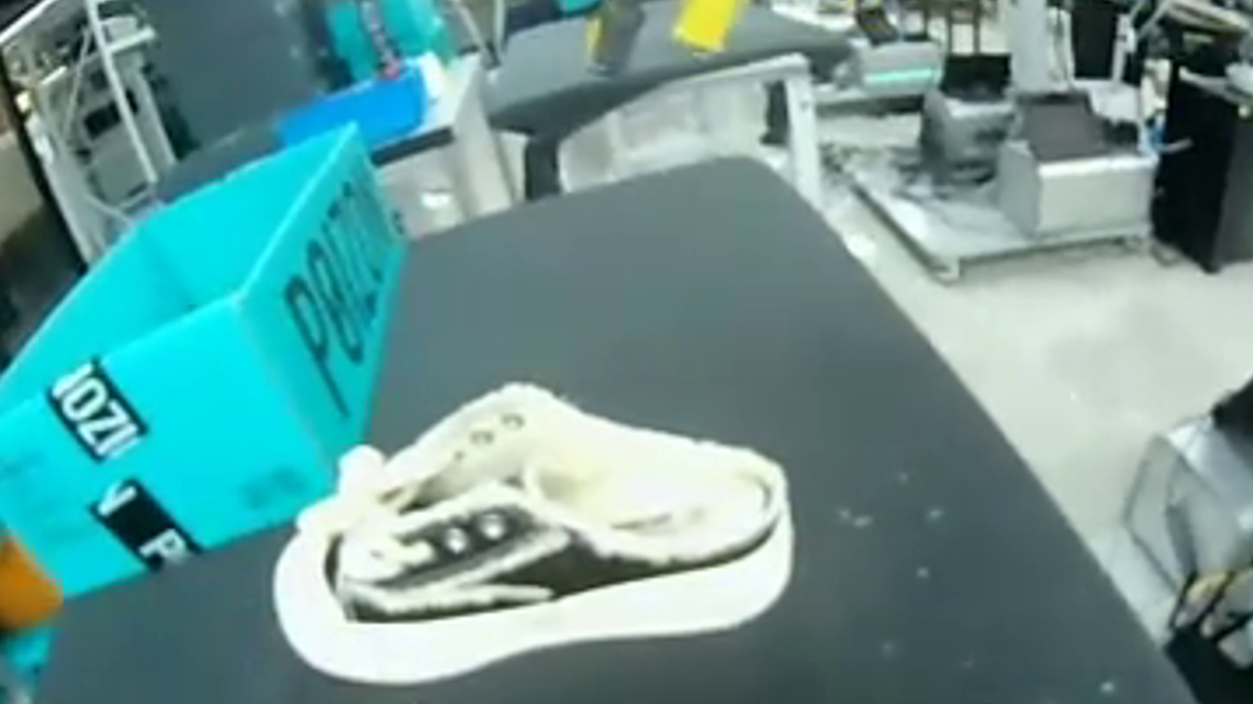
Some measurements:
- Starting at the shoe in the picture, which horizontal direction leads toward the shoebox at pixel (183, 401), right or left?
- left
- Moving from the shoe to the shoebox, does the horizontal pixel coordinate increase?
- no
